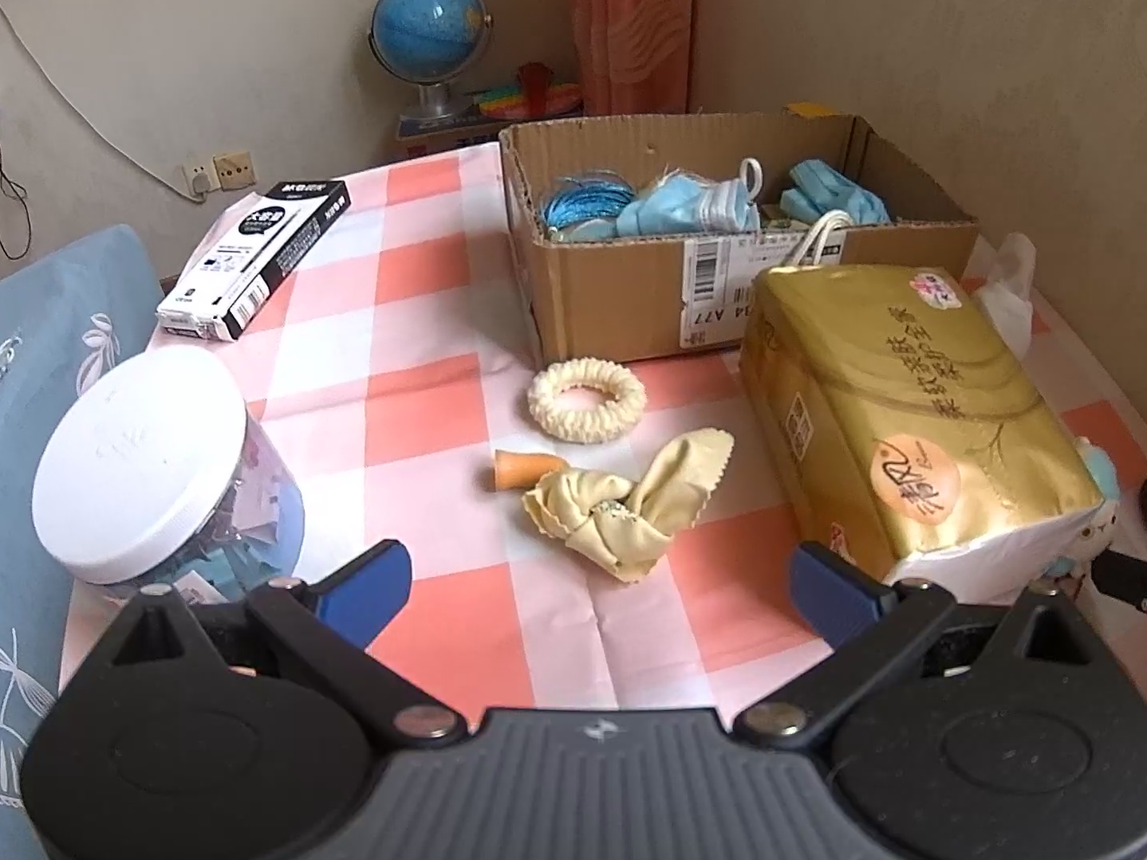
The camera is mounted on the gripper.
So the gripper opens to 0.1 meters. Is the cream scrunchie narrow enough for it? yes
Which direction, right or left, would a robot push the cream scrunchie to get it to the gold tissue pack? right
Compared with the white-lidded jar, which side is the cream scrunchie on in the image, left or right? right
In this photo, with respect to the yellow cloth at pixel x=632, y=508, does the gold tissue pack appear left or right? right
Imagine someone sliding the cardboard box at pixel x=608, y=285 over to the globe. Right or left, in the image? left
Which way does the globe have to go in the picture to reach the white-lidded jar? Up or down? down
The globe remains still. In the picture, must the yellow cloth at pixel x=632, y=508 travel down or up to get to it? up
